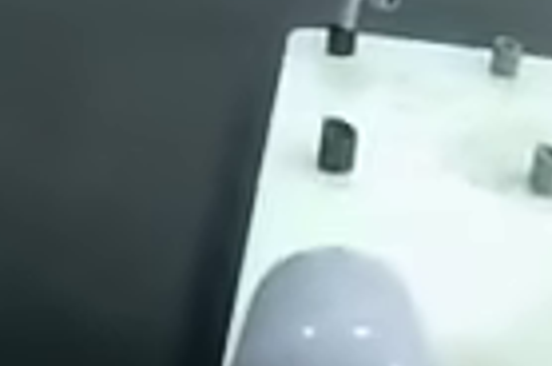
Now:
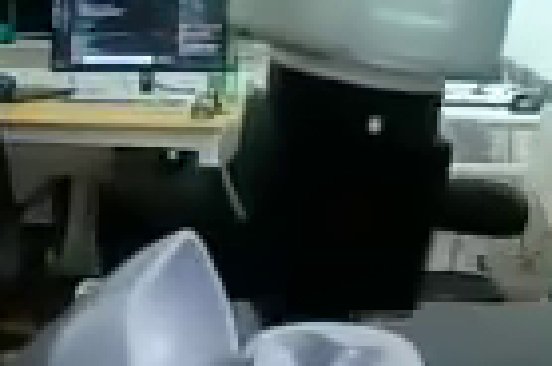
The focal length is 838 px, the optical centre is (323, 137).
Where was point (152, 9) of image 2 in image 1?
out of view
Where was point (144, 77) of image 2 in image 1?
out of view
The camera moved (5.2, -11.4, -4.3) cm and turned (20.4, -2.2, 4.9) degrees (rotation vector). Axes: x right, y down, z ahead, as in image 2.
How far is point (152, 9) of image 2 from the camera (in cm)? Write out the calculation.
In image 1: out of view, so can't triangulate
Depth by eye ≈ 254.0 cm
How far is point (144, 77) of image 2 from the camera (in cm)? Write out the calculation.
In image 1: out of view, so can't triangulate
Depth by eye ≈ 257.8 cm
